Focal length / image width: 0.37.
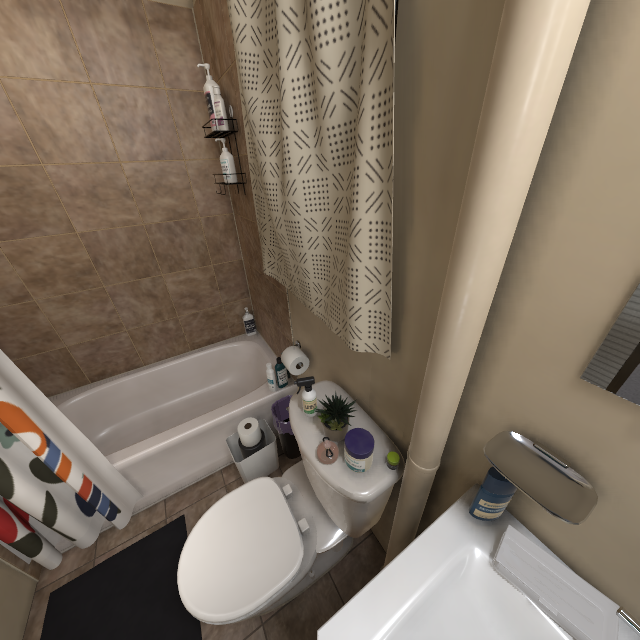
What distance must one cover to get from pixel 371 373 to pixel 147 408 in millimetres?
1782

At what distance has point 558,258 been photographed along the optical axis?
0.352 m

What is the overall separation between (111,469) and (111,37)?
1.948 metres

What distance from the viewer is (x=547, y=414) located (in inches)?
16.65

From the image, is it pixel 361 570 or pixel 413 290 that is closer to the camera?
pixel 413 290

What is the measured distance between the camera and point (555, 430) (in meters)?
0.420

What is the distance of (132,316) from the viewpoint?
165.3 cm

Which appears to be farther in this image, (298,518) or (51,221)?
(51,221)

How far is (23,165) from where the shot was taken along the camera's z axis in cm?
117.5

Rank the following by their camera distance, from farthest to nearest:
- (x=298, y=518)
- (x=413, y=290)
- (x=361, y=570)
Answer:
(x=361, y=570) → (x=298, y=518) → (x=413, y=290)

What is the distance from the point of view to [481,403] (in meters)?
0.524

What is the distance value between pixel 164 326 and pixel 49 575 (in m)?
1.277

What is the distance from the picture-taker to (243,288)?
1956 millimetres

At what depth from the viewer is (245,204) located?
1.438 m

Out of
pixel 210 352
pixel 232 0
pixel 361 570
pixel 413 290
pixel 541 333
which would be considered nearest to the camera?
pixel 541 333

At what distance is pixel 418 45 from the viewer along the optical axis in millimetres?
425

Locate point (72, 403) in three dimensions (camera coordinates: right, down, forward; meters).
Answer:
(-1.508, 0.509, 1.583)

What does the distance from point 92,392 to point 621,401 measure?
228.2 cm

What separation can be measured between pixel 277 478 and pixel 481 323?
1.071m

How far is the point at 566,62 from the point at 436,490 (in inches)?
34.81

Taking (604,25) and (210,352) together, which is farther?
(210,352)

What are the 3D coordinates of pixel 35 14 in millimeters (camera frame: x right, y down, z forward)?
(-1130, -1213, 1032)

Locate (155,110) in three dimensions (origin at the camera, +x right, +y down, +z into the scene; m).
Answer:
(-0.835, -1.063, 1.318)
